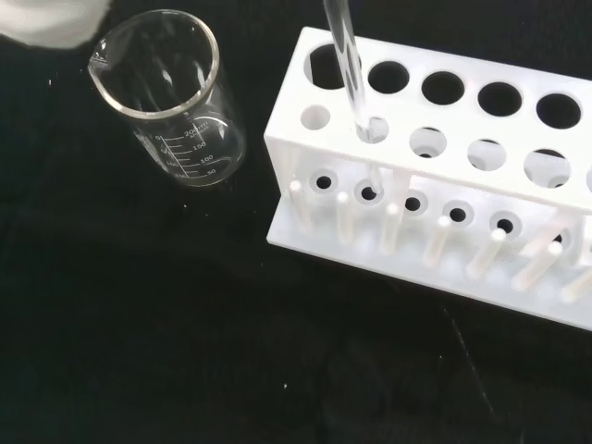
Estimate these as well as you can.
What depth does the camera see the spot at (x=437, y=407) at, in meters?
Close to 0.320 m.
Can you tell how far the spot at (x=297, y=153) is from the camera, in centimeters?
31.9 cm from the camera.
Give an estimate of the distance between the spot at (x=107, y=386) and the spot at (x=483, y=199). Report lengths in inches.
Around 10.1 in.
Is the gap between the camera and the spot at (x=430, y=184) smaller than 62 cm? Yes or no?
Yes
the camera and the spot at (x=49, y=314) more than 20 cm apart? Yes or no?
Yes
